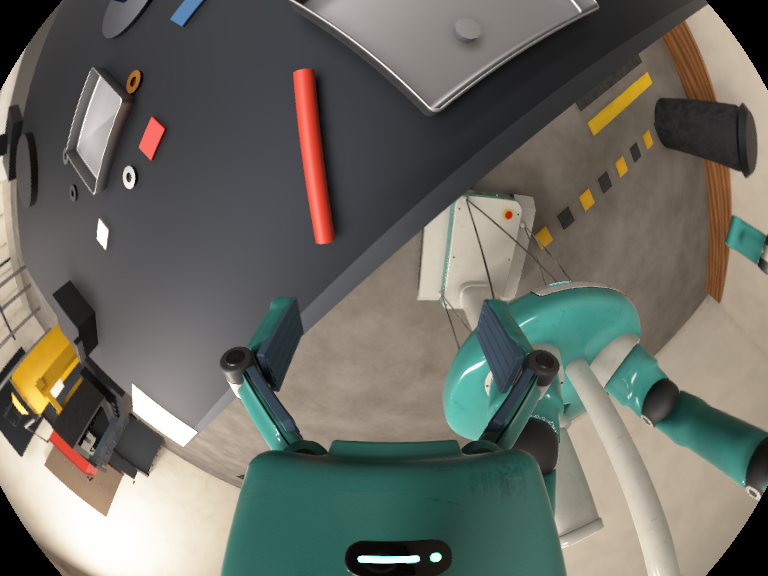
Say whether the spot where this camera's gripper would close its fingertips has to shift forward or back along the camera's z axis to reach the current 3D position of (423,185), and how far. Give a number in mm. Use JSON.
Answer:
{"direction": "forward", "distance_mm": 170}

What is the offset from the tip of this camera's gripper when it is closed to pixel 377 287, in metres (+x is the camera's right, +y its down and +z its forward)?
(-0.038, -0.018, 1.232)

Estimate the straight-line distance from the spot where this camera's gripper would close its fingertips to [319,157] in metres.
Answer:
0.227

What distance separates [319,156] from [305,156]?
16 mm

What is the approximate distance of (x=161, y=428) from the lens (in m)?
0.782

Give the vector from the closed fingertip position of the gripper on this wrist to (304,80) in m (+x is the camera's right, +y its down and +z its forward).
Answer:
(-0.092, -0.247, 0.081)

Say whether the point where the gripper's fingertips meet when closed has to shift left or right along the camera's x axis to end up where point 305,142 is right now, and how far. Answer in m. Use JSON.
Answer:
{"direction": "left", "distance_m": 0.093}

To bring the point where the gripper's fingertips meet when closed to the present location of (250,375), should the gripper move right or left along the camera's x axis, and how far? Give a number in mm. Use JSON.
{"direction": "left", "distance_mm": 52}

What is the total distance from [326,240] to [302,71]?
0.213 meters

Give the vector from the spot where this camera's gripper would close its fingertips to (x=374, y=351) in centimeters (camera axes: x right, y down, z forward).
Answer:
(-6.3, 38.5, 146.9)

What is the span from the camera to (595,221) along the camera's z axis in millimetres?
1127

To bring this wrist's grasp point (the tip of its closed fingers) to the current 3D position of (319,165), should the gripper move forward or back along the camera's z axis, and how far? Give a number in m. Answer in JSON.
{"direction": "forward", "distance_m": 0.138}

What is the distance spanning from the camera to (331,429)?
7.067 ft

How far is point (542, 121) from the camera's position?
249mm

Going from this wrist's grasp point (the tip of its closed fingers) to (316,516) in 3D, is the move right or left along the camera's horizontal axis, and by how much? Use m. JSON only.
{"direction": "left", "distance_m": 0.016}

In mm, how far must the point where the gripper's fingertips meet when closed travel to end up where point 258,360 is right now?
69

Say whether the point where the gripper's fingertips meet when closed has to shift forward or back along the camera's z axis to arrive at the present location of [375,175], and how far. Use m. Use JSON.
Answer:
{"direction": "forward", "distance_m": 0.165}

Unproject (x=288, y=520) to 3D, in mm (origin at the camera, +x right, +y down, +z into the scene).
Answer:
(-18, 45, 33)

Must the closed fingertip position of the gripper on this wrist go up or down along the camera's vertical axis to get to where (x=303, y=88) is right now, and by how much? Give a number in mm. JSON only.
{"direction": "up", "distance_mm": 238}
